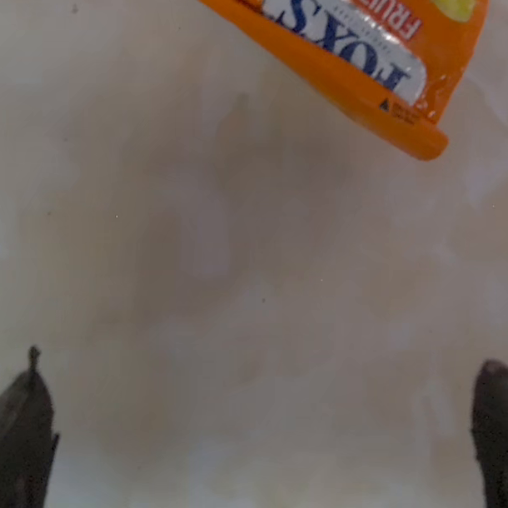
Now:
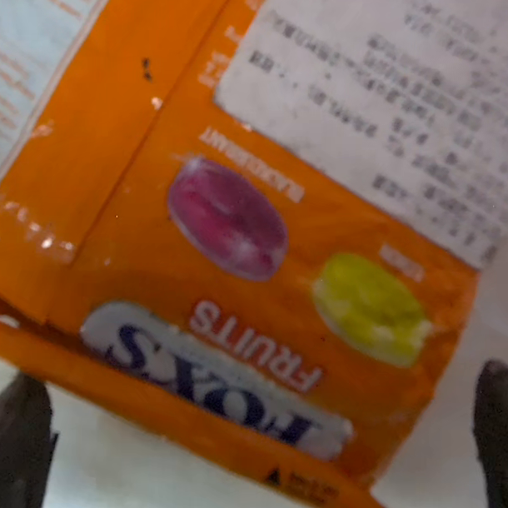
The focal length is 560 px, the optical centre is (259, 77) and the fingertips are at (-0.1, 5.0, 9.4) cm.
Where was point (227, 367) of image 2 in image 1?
[361, 23]
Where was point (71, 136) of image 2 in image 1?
out of view
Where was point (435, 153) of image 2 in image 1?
out of view
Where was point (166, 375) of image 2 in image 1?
[317, 34]
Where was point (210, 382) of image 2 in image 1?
[347, 38]
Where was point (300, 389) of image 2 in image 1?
[405, 37]
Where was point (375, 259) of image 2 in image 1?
out of view
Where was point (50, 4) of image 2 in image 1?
out of view
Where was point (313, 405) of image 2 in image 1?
[410, 52]
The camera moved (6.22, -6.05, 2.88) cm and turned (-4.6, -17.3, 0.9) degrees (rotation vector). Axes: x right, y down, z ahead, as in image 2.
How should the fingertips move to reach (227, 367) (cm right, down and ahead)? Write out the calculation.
Match in image 1: (361, 23)
Lens distortion: small
With the camera's turn undone = (361, 23) rotated by (4.6, 17.3, -0.9) degrees = (553, -35)
Shift in y = -35 − 367 = -402 px
Pixels from centre = -35 − 77 = -112 px
Depth = (focal length × move down − pixels from centre × move ahead) / shift = (560 × (-6.05) − (-112) × 2.88) / (-402) = (-3388 − (-322.56)) / (-402) = -3065.44 / (-402) = 7.6 cm
Right of the camera ≈ -0.4 cm
Down from the camera ≈ 3.7 cm
Offset = (right, down, depth) − fingertips = (-0.4, 3.7, 7.6) − (-0.1, 5.0, 9.4) = (-0.3, -1.3, -1.8) cm
Would the fingertips close on that exact spot? no
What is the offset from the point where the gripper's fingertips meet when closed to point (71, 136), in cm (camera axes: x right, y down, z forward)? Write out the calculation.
Match in image 1: out of view, so can't triangulate
Estimated depth ≈ 7.8 cm
Right of the camera = (x − centre x) × depth / focal length = (71 − 259) × 7.8 / 560 = -2.6 cm
Down from the camera = (y − centre y) × depth / focal length = (136 − 77) × 7.8 / 560 = 0.8 cm
Offset = (right, down, depth) − fingertips = (-2.6, 0.8, 7.8) − (-0.1, 5.0, 9.4) = (-2.5, -4.2, -1.6) cm
Would the fingertips close on that exact spot? no
